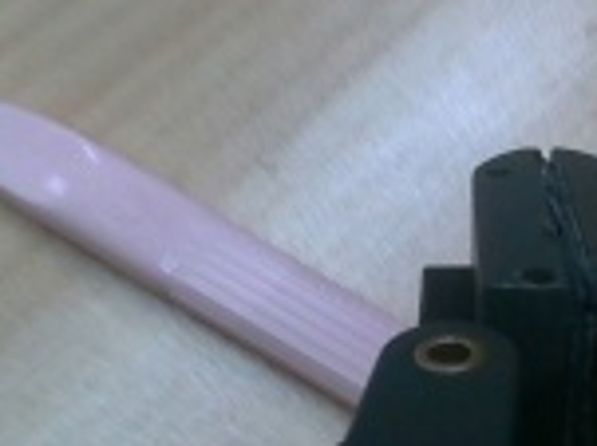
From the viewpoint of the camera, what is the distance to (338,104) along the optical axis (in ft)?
0.434

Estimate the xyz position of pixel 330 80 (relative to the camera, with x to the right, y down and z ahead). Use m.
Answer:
(0.005, -0.022, 0.134)

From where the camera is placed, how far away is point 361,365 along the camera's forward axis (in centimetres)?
11.5

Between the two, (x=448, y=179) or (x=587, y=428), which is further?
(x=448, y=179)

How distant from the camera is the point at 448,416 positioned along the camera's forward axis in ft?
0.217

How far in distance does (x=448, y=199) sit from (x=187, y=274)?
0.125 ft

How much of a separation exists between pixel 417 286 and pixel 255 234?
2.4 centimetres

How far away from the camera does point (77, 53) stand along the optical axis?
138 millimetres

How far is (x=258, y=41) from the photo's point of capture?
137mm

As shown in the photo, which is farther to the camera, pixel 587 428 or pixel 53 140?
pixel 53 140

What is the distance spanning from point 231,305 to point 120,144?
3.0 centimetres

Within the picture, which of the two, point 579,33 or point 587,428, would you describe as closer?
point 587,428

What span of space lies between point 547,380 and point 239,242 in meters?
0.056

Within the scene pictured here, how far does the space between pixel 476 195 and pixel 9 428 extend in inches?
2.60

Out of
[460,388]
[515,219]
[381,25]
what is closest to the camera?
[460,388]

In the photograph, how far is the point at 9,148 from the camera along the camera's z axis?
0.128 metres

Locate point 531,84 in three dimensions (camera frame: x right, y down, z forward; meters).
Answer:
(0.037, -0.022, 0.132)

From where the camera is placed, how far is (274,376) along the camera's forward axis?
118 millimetres

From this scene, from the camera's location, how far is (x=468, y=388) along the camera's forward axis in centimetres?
6.9

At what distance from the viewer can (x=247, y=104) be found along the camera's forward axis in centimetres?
13.3

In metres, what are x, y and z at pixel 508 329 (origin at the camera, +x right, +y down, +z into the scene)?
(0.020, 0.010, 0.079)

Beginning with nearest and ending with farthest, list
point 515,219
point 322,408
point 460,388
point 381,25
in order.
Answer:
point 460,388
point 515,219
point 322,408
point 381,25

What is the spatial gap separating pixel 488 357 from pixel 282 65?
74 mm
